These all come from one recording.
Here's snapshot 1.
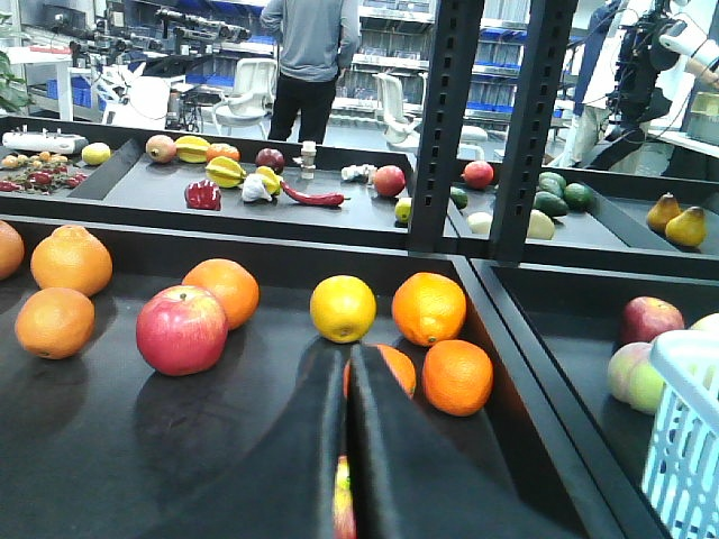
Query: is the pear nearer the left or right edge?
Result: right
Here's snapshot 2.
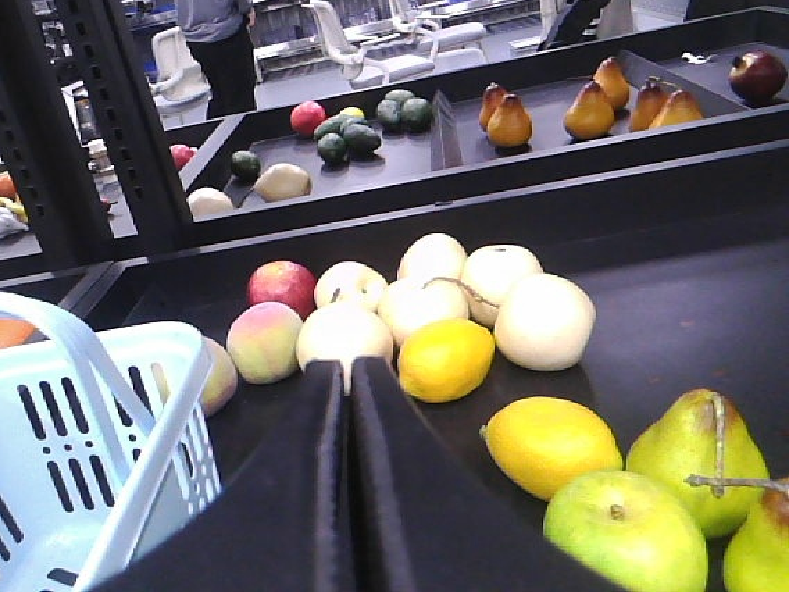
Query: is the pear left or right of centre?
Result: right
